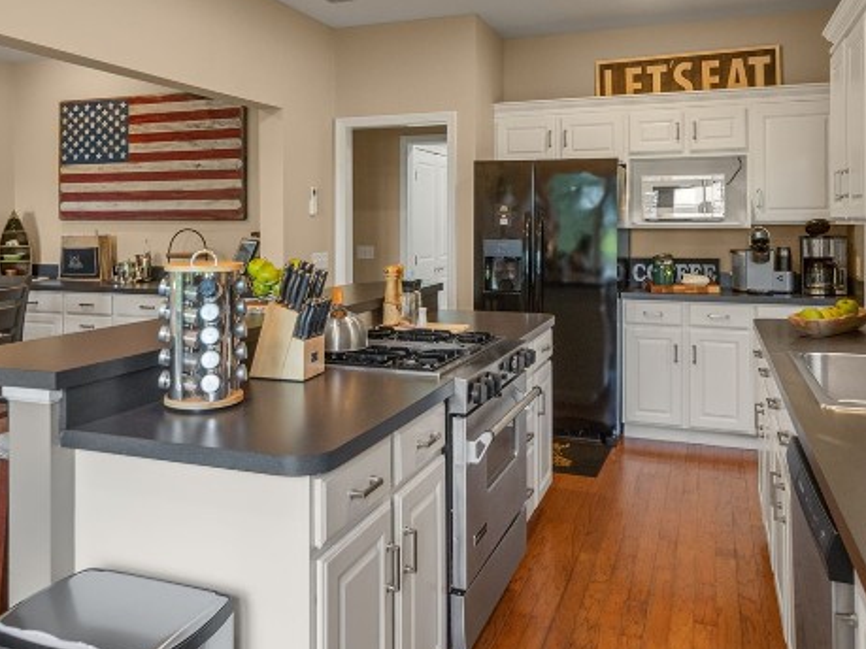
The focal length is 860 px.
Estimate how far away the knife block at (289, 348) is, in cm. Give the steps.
Edge pixels: (282, 305), (282, 380)
Real span ≈ 21.0 cm
Span in pixels = 380 - 305 = 75 px
Depth = focal length × real span / span in pixels = 860 × 21.0 / 75 = 240.8 cm
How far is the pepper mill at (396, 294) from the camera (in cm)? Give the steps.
Edge pixels: (395, 264), (395, 326)
Real span ≈ 26.1 cm
Span in pixels = 326 - 264 = 62 px
Depth = focal length × real span / span in pixels = 860 × 26.1 / 62 = 362.0 cm
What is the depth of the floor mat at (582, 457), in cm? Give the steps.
Edge pixels: (552, 452), (606, 460)
Real span ≈ 32.8 cm
Span in pixels = √((606 - 552)² + (460 - 452)²) = 55 px
Depth = focal length × real span / span in pixels = 860 × 32.8 / 55 = 512.9 cm
